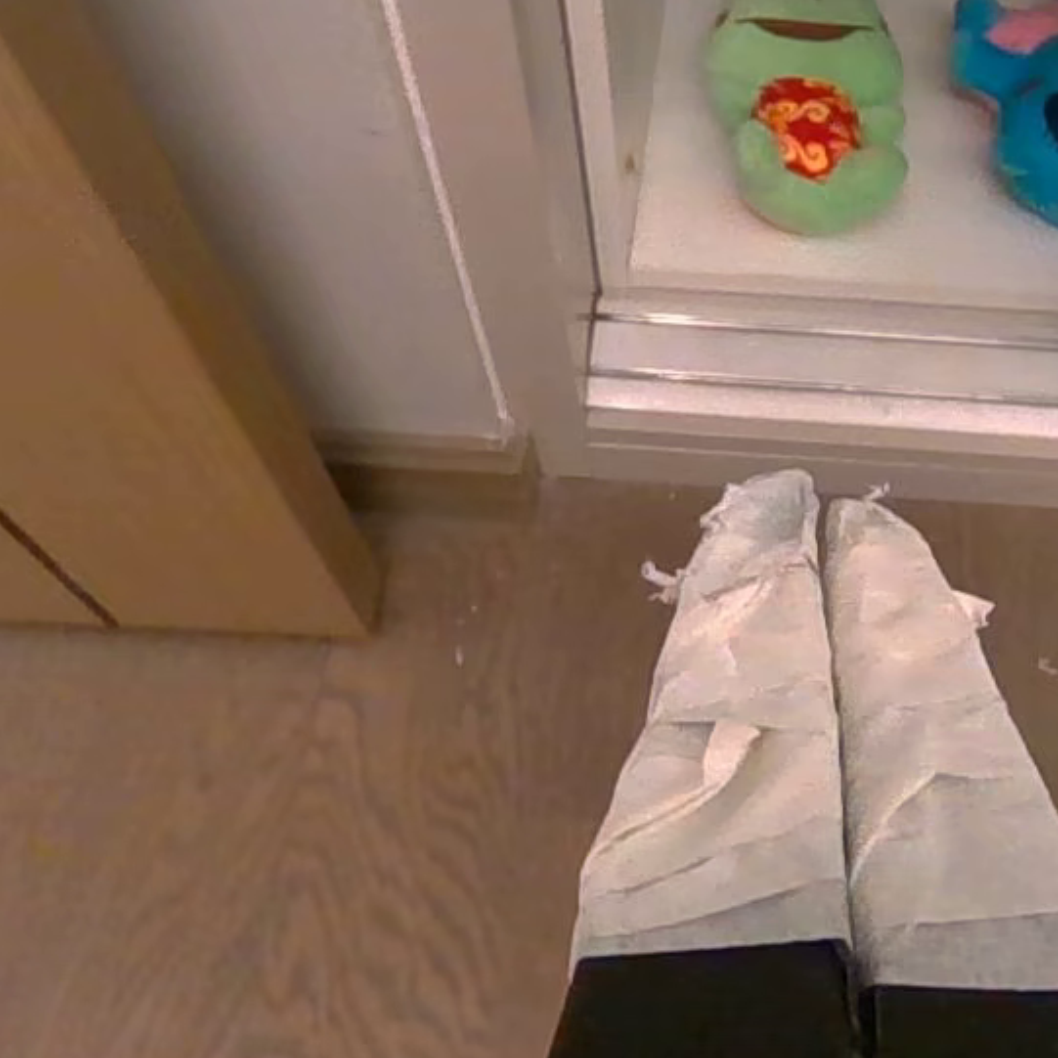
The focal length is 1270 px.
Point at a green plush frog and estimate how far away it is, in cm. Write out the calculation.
Position in the image: (802, 63)
Endpoints: (712, 104), (900, 92)
Size in pixels = sqrt((900 - 712)**2 + (104 - 92)**2) = 188 px
Actual size ~ 11.7 cm
Distance = focal length * actual size / size in pixels = 1270 * 11.7 / 188 = 79.0 cm
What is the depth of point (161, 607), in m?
0.714
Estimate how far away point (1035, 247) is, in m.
0.797
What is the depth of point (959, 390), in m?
0.764
